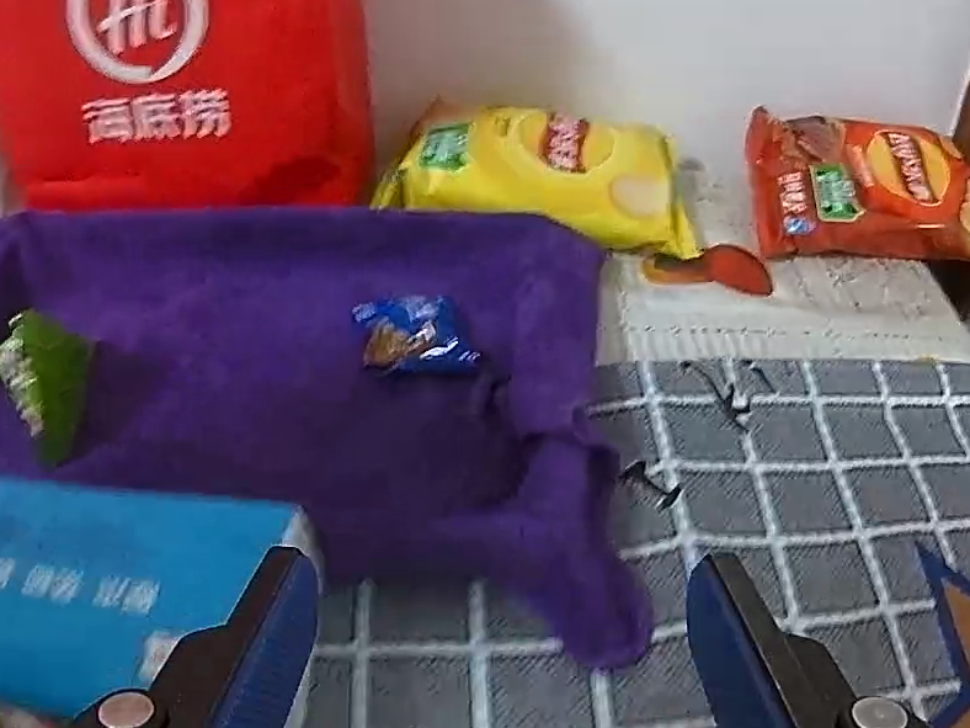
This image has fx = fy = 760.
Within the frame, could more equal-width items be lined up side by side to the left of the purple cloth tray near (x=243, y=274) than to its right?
No
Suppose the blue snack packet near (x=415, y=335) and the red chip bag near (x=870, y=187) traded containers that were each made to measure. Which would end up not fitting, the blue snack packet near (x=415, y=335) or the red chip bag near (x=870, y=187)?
The red chip bag
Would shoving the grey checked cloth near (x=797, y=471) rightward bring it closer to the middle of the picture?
No
